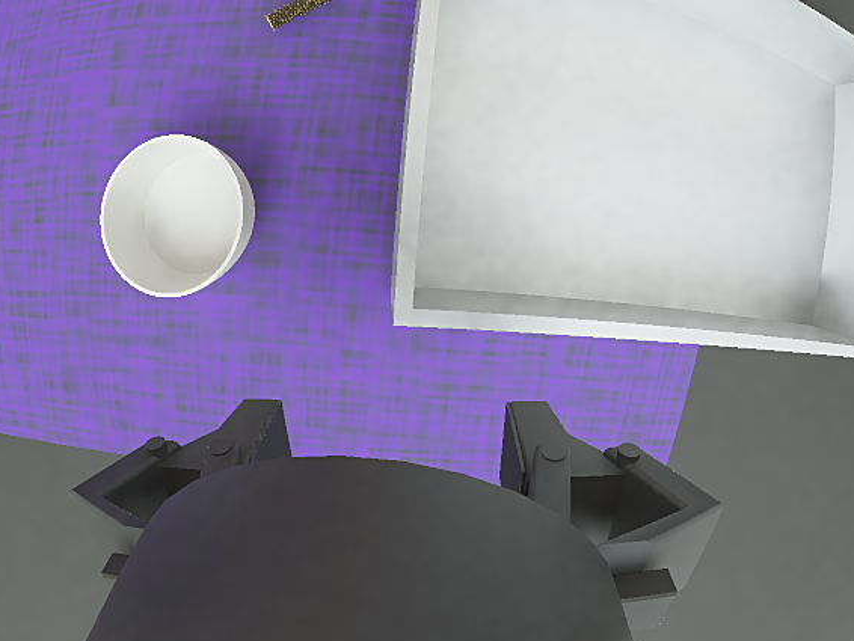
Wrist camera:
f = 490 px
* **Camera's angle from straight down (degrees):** 13
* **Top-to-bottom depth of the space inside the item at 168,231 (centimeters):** 2.6
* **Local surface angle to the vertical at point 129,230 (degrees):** 8
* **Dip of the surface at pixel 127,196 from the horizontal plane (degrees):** 84
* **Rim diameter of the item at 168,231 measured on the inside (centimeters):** 5.0
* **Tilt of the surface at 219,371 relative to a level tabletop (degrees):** 0
